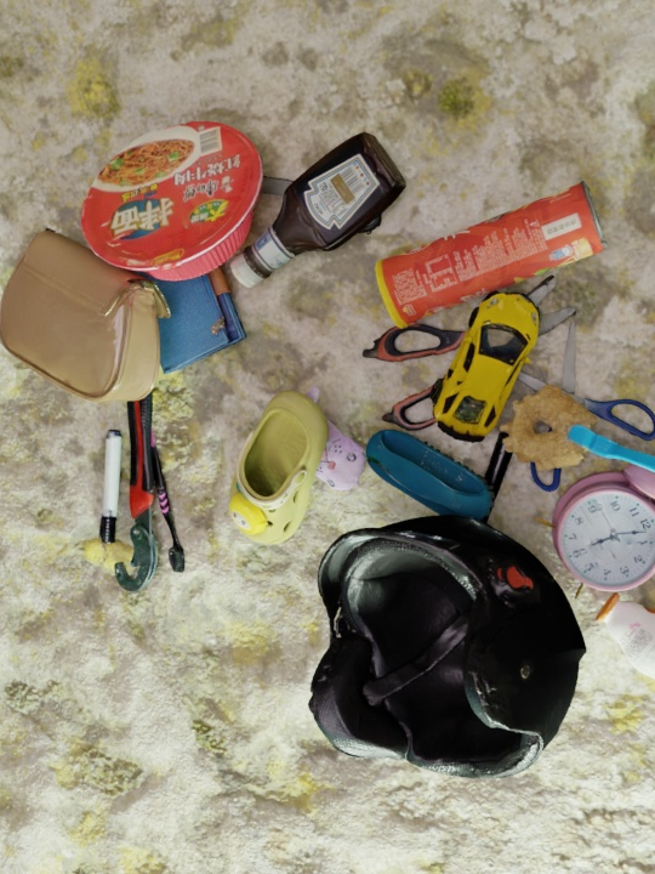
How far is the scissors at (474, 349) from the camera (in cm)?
112.1
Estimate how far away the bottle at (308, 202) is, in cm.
112.1
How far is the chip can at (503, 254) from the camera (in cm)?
107.4
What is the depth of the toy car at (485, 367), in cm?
108.4
